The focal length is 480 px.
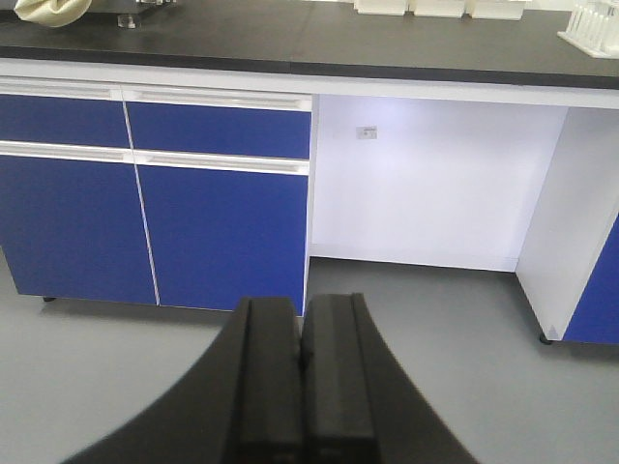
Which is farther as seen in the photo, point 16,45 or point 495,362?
point 495,362

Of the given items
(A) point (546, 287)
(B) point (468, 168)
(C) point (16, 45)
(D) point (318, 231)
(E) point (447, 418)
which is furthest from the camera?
(D) point (318, 231)

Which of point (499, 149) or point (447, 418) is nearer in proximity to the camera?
point (447, 418)

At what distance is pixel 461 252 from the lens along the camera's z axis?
59.27 inches

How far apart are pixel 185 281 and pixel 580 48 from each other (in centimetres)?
107.7

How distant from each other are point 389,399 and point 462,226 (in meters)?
1.465

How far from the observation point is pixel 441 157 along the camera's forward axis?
1354 millimetres

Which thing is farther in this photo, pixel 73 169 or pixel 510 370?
pixel 510 370

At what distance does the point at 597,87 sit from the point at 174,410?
3.328ft

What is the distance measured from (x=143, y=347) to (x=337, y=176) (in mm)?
714

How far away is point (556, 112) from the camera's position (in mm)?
1259

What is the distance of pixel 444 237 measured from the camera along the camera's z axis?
1.485 meters

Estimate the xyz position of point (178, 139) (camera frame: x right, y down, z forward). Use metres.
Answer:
(-0.262, -0.151, 1.035)

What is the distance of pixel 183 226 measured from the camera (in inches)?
45.28

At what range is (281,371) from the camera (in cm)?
8.8

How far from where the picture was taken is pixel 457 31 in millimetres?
1180

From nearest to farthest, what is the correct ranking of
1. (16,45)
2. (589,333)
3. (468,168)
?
(16,45), (589,333), (468,168)

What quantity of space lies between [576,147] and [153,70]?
101.2 centimetres

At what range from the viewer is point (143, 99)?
3.267ft

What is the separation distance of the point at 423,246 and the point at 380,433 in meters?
1.491

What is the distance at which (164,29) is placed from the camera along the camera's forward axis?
1101 millimetres

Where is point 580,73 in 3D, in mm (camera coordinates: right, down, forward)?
(528, -254, 902)

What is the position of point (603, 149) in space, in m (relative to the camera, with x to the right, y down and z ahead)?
(0.681, -0.134, 1.078)
